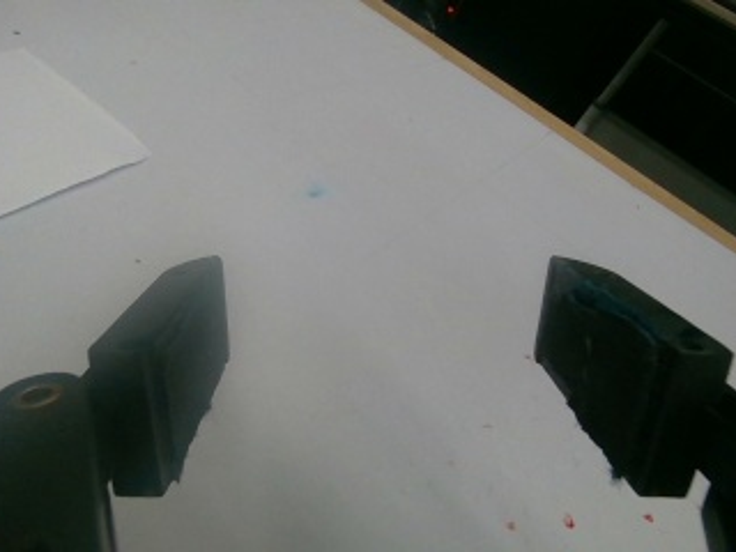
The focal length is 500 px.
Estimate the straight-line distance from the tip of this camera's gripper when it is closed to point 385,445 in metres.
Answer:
0.080

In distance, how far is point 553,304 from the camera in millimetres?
99

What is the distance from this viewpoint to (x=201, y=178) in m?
0.228

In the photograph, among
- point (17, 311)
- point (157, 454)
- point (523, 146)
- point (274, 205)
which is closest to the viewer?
point (157, 454)

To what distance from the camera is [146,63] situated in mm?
275

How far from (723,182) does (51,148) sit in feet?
5.692

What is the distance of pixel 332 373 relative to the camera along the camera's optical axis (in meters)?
0.185

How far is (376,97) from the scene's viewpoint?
1.150ft

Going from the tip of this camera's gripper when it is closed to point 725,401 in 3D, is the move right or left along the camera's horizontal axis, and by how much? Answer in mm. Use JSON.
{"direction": "right", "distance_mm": 48}

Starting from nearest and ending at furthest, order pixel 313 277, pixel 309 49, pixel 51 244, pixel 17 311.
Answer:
pixel 17 311 → pixel 51 244 → pixel 313 277 → pixel 309 49

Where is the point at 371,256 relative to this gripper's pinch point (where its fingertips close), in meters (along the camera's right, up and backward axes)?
(-0.002, 0.016, -0.123)

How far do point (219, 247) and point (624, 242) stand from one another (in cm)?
26.9

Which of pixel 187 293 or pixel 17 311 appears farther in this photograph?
pixel 17 311

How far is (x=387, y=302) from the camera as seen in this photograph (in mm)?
220

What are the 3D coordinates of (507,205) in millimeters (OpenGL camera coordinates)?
(86, 44, -316)

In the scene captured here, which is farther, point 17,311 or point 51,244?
point 51,244

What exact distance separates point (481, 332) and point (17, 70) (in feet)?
0.832

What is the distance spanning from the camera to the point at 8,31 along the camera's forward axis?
0.249 metres

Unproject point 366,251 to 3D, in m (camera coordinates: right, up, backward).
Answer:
(-0.001, 0.011, -0.237)

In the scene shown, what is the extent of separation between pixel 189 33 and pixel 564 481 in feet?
1.074

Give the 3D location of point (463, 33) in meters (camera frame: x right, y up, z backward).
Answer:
(0.355, 0.907, -1.877)

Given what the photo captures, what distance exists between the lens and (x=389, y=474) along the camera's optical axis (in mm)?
167

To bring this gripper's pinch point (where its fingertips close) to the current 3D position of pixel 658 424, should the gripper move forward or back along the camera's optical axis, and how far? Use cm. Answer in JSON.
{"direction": "back", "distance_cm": 3.7}

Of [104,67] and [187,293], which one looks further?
[104,67]

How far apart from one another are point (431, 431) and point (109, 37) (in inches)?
10.85

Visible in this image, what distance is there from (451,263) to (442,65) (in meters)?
0.259

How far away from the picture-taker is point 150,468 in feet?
0.229
